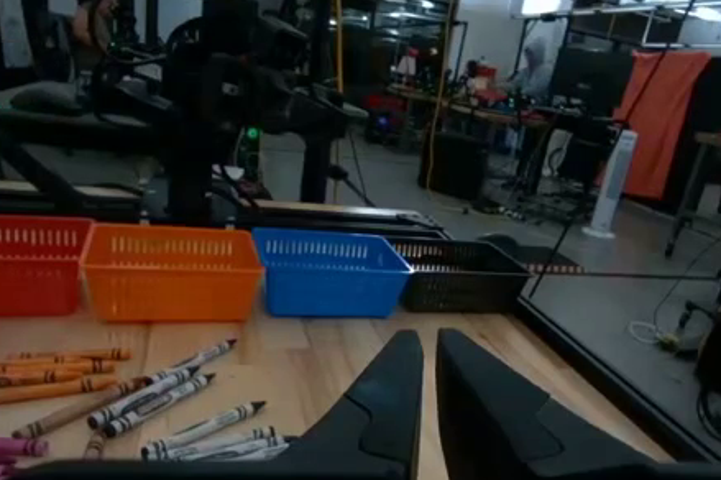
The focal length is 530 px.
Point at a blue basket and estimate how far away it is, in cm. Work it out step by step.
Pixel: (339, 273)
Endpoints: (267, 271), (407, 280)
Apparent span = sqrt((407 - 267)**2 + (280 - 271)**2) = 140 px
Physical span ~ 13.9 cm
Depth = focal length * physical span / apparent span = 530 * 13.9 / 140 = 52.6 cm
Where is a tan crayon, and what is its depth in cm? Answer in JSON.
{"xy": [86, 406], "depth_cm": 35.1}
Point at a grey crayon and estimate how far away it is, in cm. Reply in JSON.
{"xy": [247, 410], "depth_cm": 37.3}
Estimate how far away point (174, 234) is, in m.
0.545
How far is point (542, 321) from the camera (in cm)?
57.0
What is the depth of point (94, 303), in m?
0.444
